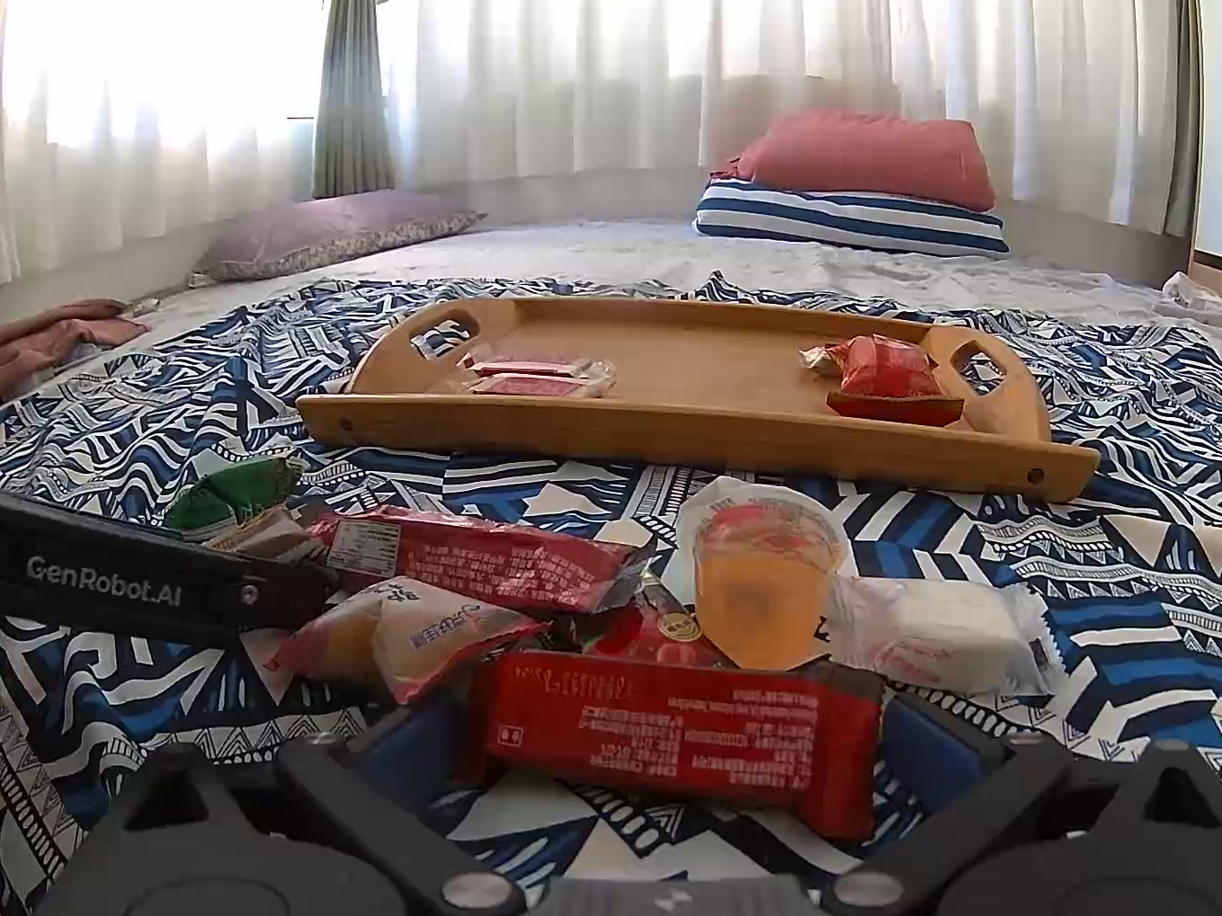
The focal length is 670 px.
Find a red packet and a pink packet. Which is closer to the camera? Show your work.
Red packet: at (684, 729), depth ≈ 13.0 cm
Pink packet: at (414, 630), depth ≈ 15.2 cm
Compare the depths: 13.0 < 15.2
Closer: red packet
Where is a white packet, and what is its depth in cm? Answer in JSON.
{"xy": [936, 635], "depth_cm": 15.8}
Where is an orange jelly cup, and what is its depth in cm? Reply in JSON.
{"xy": [761, 585], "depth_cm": 17.0}
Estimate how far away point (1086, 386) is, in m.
0.43
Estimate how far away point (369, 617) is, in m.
0.15
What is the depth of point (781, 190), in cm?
124.0
